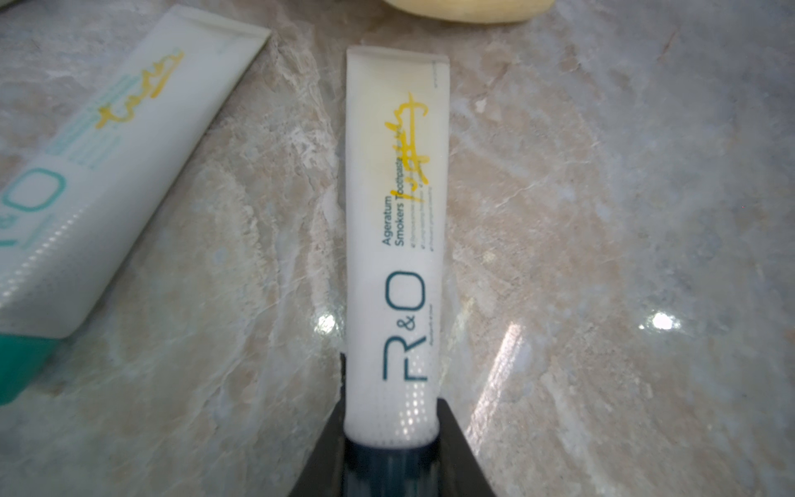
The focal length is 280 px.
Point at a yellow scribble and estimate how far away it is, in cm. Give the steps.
Position in the image: (161, 73)
Opposite edges: (97, 129), (184, 53)
Apparent span = sqrt((184 - 97)^2 + (129 - 53)^2) = 116 px
True span ≈ 4.3 cm
Depth = focal length * true span / apparent span = 280 * 4.3 / 116 = 10.4 cm
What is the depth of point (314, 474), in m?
0.063
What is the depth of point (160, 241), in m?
0.108
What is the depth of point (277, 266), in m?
0.109
